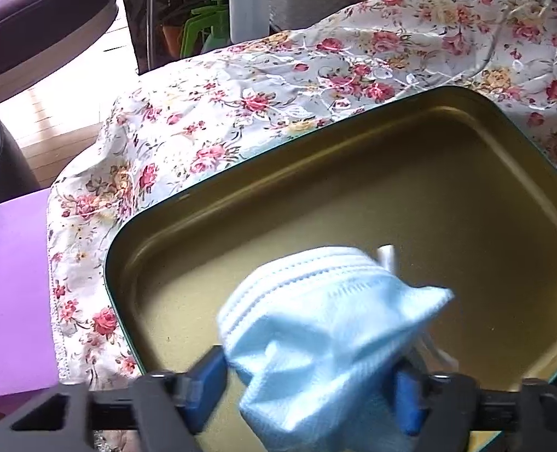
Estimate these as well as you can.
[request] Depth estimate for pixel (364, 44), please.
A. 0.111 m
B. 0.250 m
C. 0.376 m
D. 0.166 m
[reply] C. 0.376 m
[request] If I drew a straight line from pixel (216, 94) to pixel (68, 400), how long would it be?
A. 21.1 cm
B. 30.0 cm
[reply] B. 30.0 cm
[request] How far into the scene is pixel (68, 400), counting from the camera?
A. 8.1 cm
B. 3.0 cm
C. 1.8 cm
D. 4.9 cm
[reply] A. 8.1 cm
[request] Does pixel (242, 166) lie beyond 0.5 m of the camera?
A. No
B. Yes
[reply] A. No
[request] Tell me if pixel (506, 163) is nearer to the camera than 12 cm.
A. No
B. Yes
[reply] A. No
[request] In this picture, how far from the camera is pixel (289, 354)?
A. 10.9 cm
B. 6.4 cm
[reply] A. 10.9 cm
